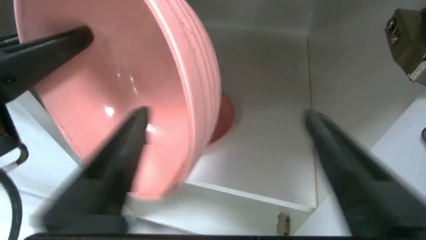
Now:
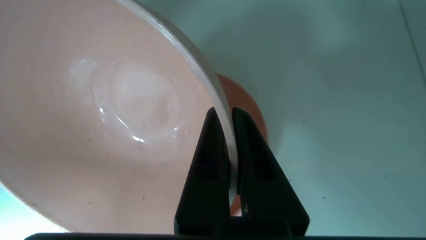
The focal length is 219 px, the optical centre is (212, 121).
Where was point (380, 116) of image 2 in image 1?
[290, 113]
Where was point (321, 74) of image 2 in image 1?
[265, 93]
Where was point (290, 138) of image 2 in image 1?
[246, 121]
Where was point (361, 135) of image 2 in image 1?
[280, 120]
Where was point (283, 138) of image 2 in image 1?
[243, 121]
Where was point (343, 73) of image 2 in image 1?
[276, 93]
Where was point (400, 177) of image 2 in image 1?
[293, 137]
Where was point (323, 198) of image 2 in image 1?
[258, 144]
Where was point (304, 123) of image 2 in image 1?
[254, 115]
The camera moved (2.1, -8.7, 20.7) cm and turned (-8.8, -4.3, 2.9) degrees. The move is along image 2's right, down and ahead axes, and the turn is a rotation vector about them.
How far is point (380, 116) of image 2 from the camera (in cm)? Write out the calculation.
In image 1: (290, 113)
Lens distortion: small
Without the rotation = (290, 113) rotated by (8.8, 4.3, -2.9) degrees = (309, 73)
Shift in x = 309 - 380 = -71 px
Pixels from centre = 309 - 212 = 97 px
Depth = (focal length * move right - pixels from centre * move ahead) / shift = (219 * 2.1 - 97 * 20.7) / (-71) = (459.9 - 2007.9) / (-71) = -1548 / (-71) = 21.8 cm
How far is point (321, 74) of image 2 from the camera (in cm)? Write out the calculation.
In image 1: (265, 93)
Lens distortion: small
Without the rotation = (265, 93) rotated by (8.8, 4.3, -2.9) degrees = (282, 54)
Shift in x = 282 - 321 = -39 px
Pixels from centre = 282 - 212 = 70 px
Depth = (focal length * move right - pixels from centre * move ahead) / shift = (219 * 2.1 - 70 * 20.7) / (-39) = (459.9 - 1449) / (-39) = -989.1 / (-39) = 25.4 cm
